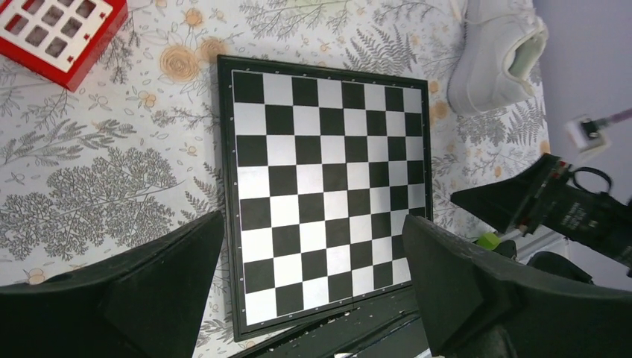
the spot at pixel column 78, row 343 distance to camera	61 millimetres.
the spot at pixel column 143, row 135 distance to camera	329 millimetres.
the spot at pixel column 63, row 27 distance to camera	272 millimetres.
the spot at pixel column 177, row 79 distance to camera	344 millimetres.
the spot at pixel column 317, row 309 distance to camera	401 millimetres.
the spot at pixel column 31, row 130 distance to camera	286 millimetres.
